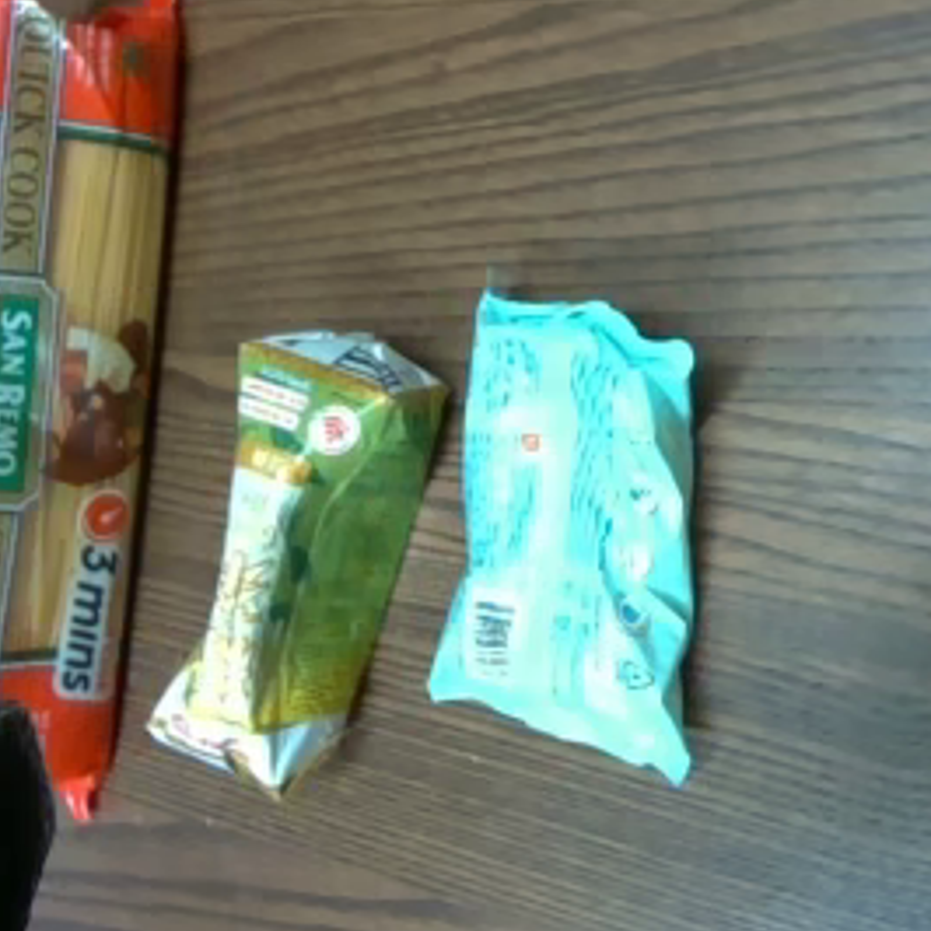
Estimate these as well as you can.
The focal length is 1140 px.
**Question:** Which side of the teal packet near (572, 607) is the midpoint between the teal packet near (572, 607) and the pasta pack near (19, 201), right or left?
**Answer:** left

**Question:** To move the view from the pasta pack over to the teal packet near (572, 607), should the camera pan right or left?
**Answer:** right

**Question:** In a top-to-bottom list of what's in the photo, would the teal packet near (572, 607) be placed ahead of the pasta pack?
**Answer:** no

